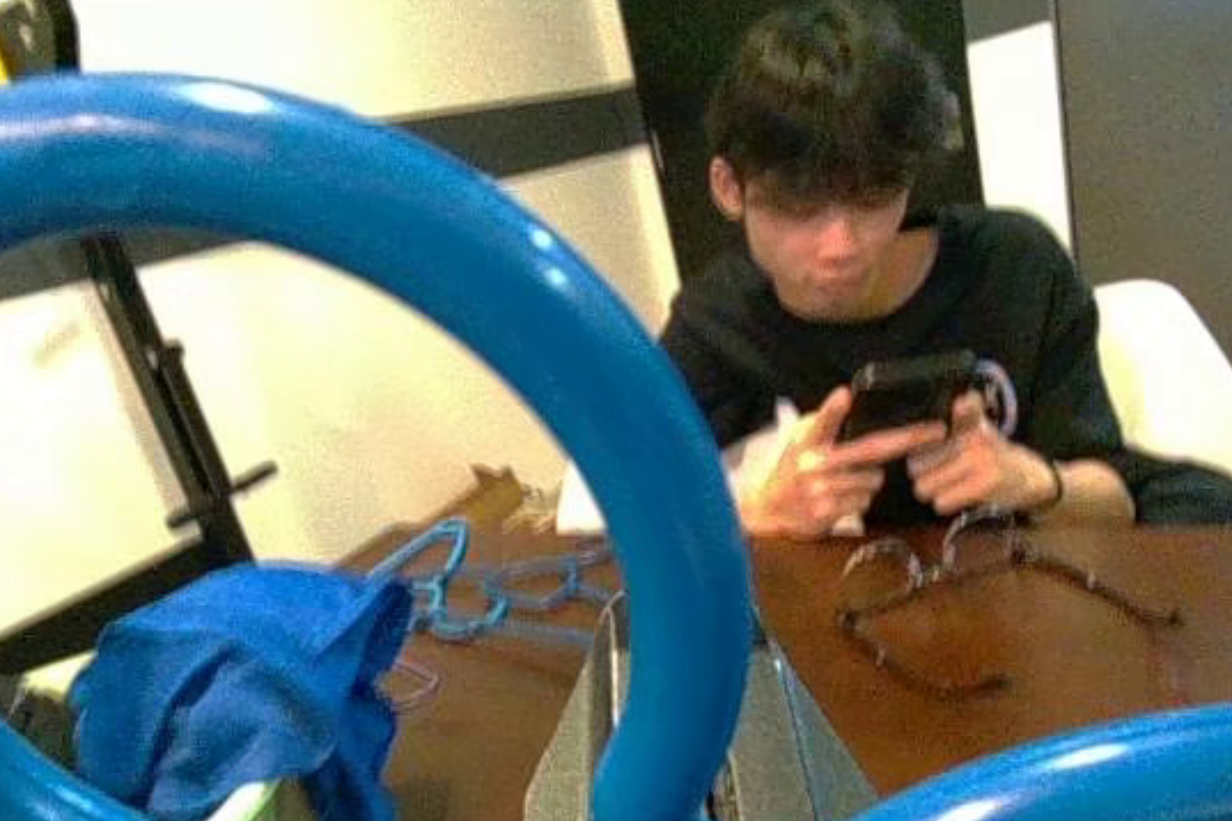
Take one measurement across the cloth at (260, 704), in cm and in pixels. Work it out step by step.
Real size ≈ 14.4 cm
Edge pixels: (79, 677), (392, 725)
Apparent size = √((392 - 79)² + (725 - 677)²) = 317 px
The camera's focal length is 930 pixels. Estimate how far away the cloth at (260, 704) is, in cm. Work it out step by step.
Depth = focal length × real size / apparent size = 930 × 14.4 / 317 = 42.2 cm
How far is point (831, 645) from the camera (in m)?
0.55
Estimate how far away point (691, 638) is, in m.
0.05
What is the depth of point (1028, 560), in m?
0.60
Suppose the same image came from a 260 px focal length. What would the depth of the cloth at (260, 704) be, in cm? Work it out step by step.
Depth = focal length × real size / apparent size = 260 × 14.4 / 317 = 11.8 cm
